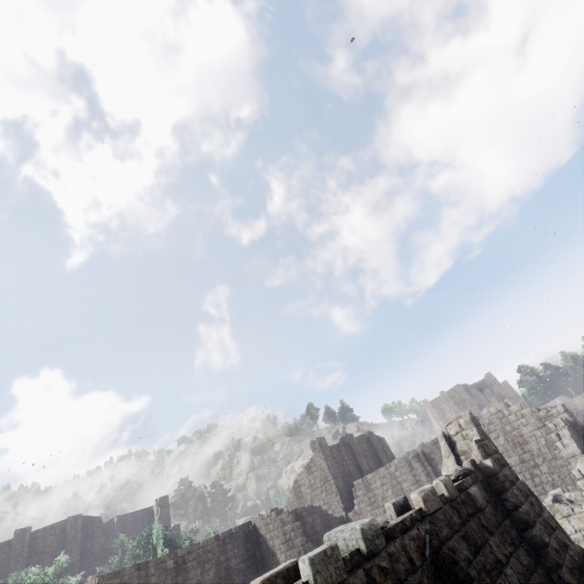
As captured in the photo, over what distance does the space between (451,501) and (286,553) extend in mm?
18537

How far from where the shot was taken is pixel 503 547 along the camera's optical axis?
235 inches

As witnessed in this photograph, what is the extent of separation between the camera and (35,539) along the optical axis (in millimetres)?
29719

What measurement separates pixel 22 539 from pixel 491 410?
4474cm

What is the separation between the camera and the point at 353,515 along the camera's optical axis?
26.1 meters

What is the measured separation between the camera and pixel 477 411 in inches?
2859

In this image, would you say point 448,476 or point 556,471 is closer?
point 448,476

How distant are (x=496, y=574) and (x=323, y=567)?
14.1ft

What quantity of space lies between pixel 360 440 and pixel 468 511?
32.7m

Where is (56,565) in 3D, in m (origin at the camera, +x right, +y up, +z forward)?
(-18.96, -21.97, 23.47)

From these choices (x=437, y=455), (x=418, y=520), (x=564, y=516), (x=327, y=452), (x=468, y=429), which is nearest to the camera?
(x=418, y=520)

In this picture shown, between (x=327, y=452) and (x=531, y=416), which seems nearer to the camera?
(x=531, y=416)

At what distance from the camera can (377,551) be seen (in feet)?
13.1

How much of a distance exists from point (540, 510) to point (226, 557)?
2026 centimetres

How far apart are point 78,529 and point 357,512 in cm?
2986

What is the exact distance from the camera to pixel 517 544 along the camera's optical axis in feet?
20.7

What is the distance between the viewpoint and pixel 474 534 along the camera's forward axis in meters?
5.66

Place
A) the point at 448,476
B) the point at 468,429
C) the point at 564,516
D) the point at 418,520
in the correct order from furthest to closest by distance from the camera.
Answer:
the point at 564,516 > the point at 468,429 > the point at 448,476 > the point at 418,520

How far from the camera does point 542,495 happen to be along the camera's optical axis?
1745 cm

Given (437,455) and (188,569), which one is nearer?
(188,569)

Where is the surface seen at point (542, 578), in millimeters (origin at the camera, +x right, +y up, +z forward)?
(5150, -5901, 6004)

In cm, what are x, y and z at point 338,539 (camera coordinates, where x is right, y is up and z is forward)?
(67, -360, 425)

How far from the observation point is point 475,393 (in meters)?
74.9
